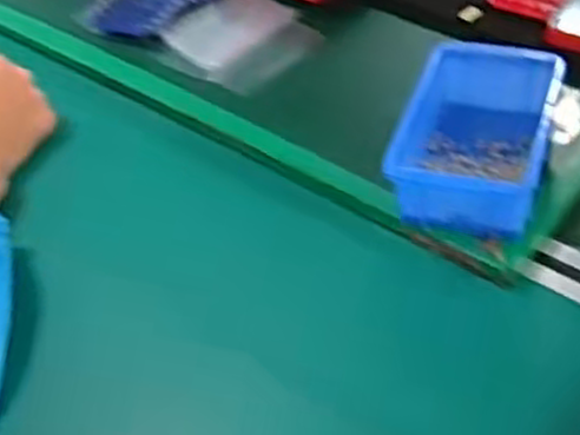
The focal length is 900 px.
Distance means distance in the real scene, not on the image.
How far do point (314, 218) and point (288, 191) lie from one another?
3.0 cm

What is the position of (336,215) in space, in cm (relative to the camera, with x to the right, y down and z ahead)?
(3.4, -0.1, 62.5)

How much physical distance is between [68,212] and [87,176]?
32 millimetres

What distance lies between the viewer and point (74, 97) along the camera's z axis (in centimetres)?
75.4

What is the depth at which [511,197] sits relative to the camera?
569 millimetres

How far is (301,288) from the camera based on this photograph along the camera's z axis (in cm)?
61.5

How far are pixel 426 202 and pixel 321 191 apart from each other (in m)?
0.082

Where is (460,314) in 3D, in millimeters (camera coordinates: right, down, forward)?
(111, 63, 574)

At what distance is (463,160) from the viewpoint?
63.8cm

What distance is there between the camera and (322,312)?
2.002 feet

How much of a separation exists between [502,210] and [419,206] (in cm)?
5.8

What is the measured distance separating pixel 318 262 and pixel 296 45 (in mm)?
255

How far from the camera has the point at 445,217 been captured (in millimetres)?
590

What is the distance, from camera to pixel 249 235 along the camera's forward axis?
627mm

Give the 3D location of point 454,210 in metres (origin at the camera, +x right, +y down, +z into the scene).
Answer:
(0.109, -0.005, 0.585)

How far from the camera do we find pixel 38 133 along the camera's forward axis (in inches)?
28.82

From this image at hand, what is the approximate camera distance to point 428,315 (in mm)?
583
